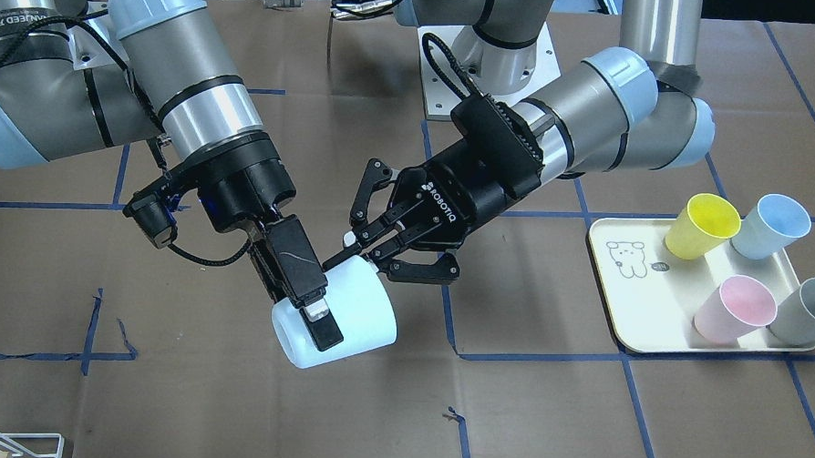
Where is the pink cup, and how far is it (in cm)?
(742, 305), 87.9 cm
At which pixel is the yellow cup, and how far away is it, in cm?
(706, 222), 93.5 cm
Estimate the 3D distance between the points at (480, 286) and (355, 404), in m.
0.258
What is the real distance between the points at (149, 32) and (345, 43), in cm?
70.1
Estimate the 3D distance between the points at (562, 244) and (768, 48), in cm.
66.1
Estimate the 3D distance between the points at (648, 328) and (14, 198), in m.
0.947
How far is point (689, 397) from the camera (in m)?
0.857
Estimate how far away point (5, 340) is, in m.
0.846
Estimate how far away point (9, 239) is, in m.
0.922
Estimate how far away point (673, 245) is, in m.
0.953
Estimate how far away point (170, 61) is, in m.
0.494
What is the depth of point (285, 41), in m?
1.148
